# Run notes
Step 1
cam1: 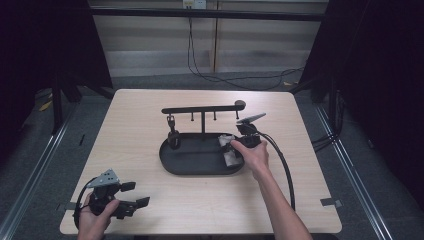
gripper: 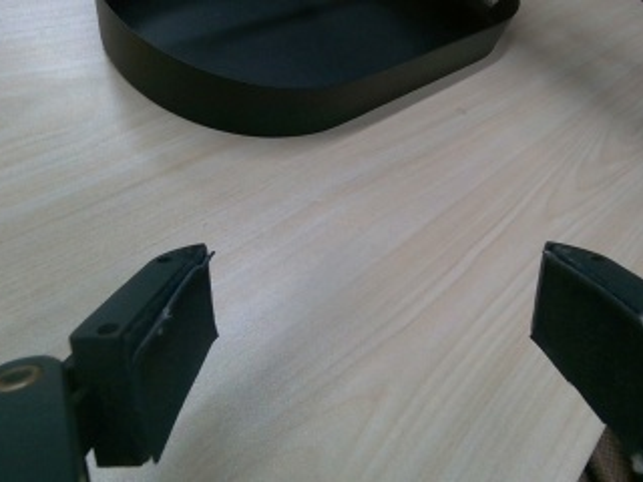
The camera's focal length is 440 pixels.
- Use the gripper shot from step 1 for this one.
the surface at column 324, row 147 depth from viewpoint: 0.214 m.
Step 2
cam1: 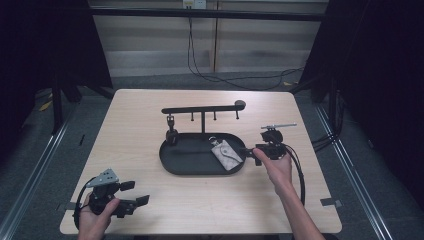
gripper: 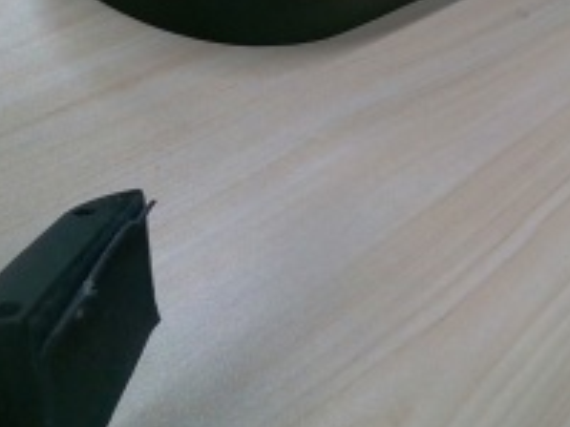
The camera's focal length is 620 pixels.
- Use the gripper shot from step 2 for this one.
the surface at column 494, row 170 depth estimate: 0.204 m.
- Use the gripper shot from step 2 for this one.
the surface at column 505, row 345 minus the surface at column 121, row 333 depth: 0.083 m.
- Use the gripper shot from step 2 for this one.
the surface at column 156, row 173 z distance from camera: 0.174 m.
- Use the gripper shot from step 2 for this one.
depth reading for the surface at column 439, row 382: 0.161 m.
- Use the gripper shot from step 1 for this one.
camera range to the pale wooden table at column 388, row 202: 0.205 m.
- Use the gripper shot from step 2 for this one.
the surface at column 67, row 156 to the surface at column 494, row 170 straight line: 0.133 m.
